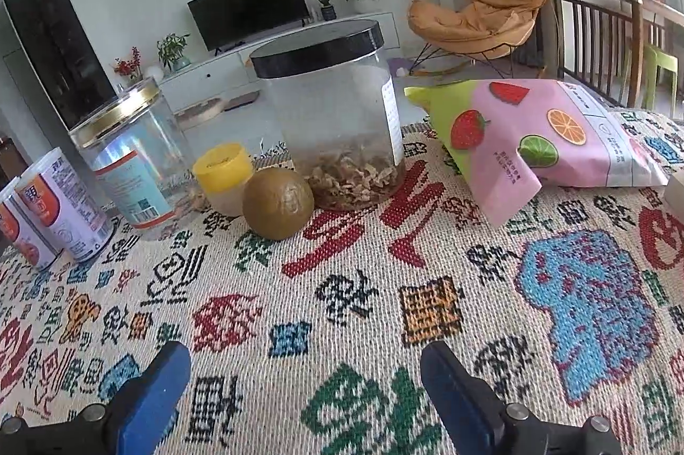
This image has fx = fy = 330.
Side to side, the width of the round green-brown fruit at (279, 204) is about 4.8 cm.
A string stretched from the pink fruit-print bag at (547, 141) to the round green-brown fruit at (279, 204) would measure 17.4 cm.
Between the pink fruit-print bag at (547, 141) and the yellow-capped small jar at (224, 178), the object deeper in the scene is the yellow-capped small jar.
Going straight from the yellow-capped small jar at (224, 178) to the black-lidded jar at (331, 115) covers 9.6 cm.
The camera depth at the round green-brown fruit at (279, 204) is 20.1 cm.
